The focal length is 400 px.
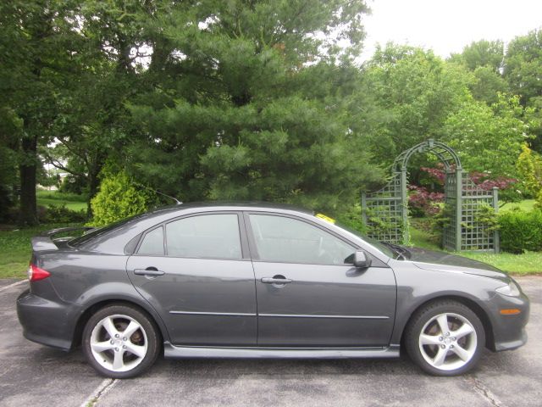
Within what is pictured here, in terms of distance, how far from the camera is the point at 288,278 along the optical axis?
329cm

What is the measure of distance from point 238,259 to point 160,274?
25.5 inches

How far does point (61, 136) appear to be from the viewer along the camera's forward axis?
10719 millimetres

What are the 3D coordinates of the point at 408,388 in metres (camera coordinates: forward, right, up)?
(3.13, 1.07, -1.44)

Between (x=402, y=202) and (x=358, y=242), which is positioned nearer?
(x=358, y=242)

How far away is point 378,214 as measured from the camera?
971cm

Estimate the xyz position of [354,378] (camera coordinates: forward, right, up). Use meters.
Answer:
(3.30, 0.69, -1.44)

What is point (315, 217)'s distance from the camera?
3572 millimetres

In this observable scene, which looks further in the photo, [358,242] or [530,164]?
[530,164]

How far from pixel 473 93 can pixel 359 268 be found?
3891 centimetres

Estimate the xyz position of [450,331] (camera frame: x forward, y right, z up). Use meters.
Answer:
(3.37, 1.51, -1.07)

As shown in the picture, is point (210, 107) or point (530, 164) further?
point (530, 164)

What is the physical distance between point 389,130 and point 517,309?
1205cm

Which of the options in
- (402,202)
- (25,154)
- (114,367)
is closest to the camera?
(114,367)

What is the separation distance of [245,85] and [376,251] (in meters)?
4.41

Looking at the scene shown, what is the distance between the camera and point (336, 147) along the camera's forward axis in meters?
6.51

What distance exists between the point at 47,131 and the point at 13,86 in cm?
151

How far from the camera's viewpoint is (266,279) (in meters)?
3.28

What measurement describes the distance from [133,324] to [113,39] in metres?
6.78

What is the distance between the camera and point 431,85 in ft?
50.7

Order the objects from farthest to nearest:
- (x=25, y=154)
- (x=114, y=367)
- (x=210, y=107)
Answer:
(x=25, y=154) > (x=210, y=107) > (x=114, y=367)

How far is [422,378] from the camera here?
330 centimetres

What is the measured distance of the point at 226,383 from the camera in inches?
126
